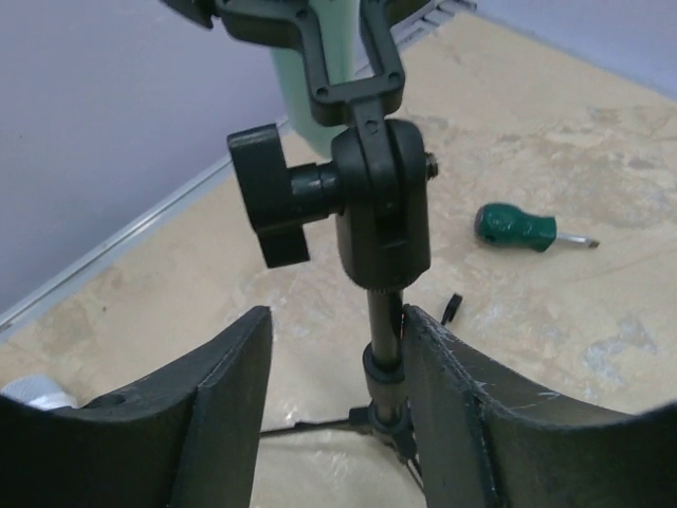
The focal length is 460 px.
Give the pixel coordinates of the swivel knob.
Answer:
[268, 207]

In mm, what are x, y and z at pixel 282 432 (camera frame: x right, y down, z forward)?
(-38, 122, 312)

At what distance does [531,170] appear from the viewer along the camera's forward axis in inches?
16.39

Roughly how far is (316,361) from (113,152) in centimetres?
27.2

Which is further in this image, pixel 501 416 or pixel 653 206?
pixel 653 206

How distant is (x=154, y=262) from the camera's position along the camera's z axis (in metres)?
0.402

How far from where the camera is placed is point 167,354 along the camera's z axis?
1.165 ft

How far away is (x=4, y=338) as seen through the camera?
0.395 meters

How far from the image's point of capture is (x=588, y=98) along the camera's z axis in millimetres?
459

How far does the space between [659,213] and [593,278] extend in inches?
3.58

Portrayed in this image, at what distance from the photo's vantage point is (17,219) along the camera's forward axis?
397mm

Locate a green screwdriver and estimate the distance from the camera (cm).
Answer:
[525, 228], 35.3 cm

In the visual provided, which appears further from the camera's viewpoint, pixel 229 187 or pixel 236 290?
pixel 229 187

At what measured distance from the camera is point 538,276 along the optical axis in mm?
359

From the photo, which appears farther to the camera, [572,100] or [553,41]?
[553,41]

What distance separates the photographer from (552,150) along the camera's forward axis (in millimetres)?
426

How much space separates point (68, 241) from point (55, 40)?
0.186 meters

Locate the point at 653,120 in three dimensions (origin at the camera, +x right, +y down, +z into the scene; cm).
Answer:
(30.0, -12.7, 43.5)

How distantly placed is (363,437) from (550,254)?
8.12 inches
